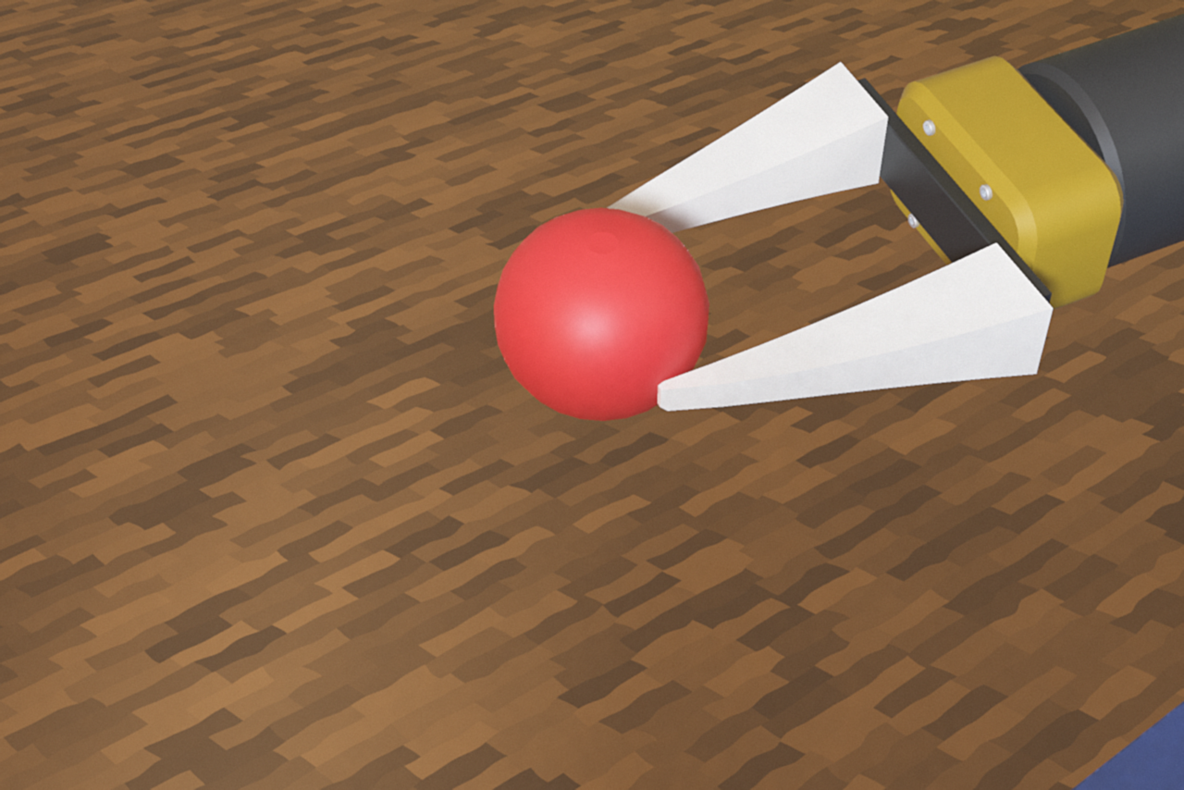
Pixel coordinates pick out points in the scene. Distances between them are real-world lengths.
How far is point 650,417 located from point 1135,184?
156.1 cm

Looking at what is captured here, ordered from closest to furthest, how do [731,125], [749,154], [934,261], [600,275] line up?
[600,275]
[749,154]
[934,261]
[731,125]

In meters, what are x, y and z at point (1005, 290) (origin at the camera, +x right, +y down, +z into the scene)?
(0.127, -0.032, 0.632)

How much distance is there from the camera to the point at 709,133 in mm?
2938

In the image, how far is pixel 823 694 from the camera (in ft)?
5.820

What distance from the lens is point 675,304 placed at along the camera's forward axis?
0.612 meters

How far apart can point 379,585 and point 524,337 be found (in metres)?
1.353

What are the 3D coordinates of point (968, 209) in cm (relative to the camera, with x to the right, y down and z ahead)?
(12.1, -6.0, 65.9)

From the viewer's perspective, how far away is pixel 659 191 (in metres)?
0.672

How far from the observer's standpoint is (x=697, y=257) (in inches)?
101.13

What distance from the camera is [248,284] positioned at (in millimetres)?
2534

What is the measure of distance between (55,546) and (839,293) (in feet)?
3.210

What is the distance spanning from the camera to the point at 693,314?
0.618m

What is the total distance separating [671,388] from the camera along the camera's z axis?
61.6cm

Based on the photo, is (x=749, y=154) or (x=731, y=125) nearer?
(x=749, y=154)

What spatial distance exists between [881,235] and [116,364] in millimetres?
966

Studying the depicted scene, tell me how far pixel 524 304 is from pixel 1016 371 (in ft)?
0.518

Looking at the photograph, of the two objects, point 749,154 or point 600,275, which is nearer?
point 600,275

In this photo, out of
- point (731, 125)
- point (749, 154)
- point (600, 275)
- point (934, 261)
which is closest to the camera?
point (600, 275)

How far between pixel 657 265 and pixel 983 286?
0.341ft

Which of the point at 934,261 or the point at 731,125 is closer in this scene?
the point at 934,261

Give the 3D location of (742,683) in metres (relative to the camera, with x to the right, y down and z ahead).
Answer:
(0.131, 0.251, 1.791)

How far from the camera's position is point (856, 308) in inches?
24.97
